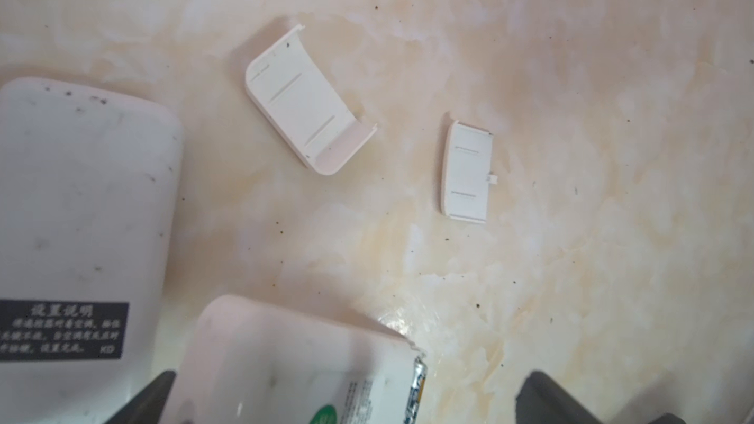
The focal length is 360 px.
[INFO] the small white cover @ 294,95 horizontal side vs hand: left
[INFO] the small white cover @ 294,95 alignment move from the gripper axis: left by 0.023 m and up by 0.051 m
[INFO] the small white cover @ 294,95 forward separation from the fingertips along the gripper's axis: 0.100 m
